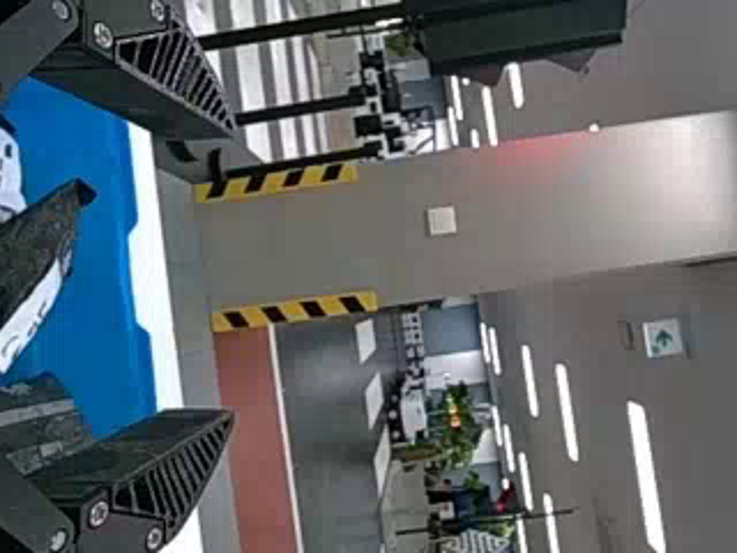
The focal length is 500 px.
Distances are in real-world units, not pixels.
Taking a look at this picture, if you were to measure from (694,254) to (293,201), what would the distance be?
6.269ft

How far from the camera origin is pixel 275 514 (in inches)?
121.53

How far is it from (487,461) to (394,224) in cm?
935.9

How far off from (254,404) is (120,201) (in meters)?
2.824

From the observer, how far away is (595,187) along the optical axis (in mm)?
2264

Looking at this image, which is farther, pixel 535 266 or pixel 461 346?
pixel 461 346

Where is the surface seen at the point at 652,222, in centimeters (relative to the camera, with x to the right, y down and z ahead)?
(133.5, -25.5, 221.9)

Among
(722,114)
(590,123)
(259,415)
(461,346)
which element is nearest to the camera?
(722,114)

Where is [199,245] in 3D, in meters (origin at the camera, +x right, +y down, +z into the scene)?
(-0.804, -0.150, 2.471)

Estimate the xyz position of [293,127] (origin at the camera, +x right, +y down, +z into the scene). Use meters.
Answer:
(-0.677, -1.368, 4.654)

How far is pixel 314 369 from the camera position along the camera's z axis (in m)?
4.484

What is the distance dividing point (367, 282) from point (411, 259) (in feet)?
0.768

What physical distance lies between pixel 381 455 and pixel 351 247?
18.971 feet

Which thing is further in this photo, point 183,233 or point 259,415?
point 259,415

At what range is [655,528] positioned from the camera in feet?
12.866

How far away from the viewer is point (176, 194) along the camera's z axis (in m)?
2.332

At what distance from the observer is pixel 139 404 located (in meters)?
0.390

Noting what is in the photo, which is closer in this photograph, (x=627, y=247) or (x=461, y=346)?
(x=627, y=247)

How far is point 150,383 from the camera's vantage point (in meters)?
0.402

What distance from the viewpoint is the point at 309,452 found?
3.954 meters

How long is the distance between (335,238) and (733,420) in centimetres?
249.3

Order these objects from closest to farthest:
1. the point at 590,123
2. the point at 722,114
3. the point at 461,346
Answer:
the point at 722,114 < the point at 590,123 < the point at 461,346

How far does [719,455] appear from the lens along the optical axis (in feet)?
9.421
